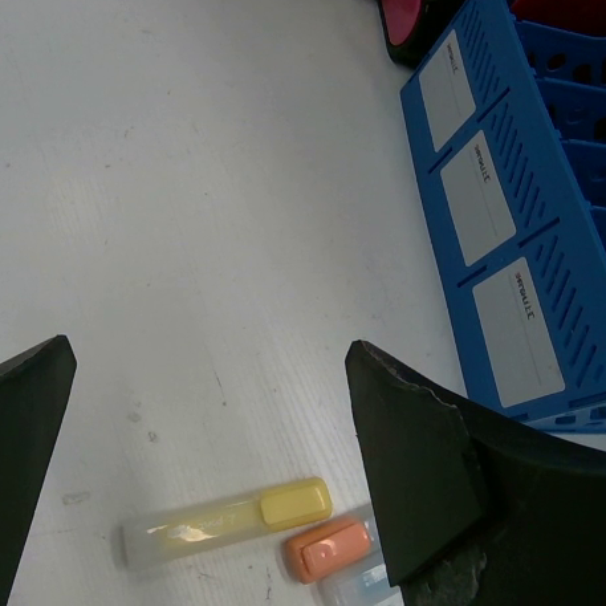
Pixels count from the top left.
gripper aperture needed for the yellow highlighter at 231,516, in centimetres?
2.4

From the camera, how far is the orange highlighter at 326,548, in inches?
11.1

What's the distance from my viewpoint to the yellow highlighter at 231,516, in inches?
11.2

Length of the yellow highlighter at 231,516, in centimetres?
11.7

